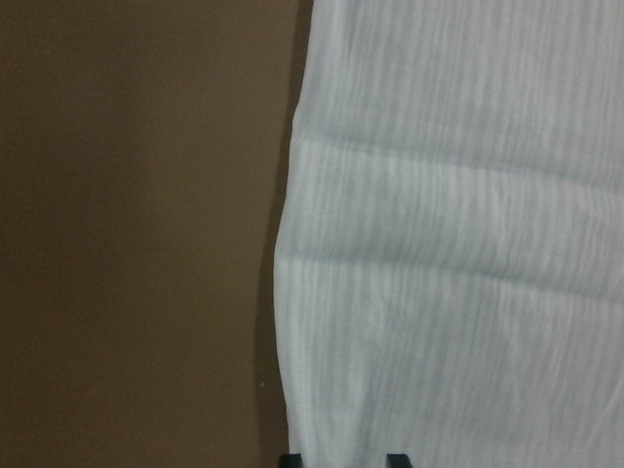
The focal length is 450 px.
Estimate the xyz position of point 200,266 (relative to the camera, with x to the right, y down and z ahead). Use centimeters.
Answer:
(-4.1, 1.1, 16.6)

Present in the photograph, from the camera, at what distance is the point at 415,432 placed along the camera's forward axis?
168 mm

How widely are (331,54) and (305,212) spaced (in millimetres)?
59

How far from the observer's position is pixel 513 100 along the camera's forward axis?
0.17m

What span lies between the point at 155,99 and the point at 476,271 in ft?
0.44

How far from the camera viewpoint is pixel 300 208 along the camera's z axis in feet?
0.53

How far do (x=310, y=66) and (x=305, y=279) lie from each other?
7.7 cm

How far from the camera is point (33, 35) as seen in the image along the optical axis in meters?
0.17

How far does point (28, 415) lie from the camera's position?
0.16 metres

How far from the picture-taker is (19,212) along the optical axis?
6.46 inches

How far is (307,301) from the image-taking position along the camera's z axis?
164 mm

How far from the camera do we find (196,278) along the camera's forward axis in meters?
0.17

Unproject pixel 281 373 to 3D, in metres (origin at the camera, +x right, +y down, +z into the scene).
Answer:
(-0.011, 0.050, 0.164)

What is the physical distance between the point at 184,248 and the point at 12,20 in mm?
105

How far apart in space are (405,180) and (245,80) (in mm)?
70

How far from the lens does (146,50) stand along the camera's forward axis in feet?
0.55

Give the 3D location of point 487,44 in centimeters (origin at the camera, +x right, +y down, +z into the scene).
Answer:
(6.6, -7.3, 17.1)

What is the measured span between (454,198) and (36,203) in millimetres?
153
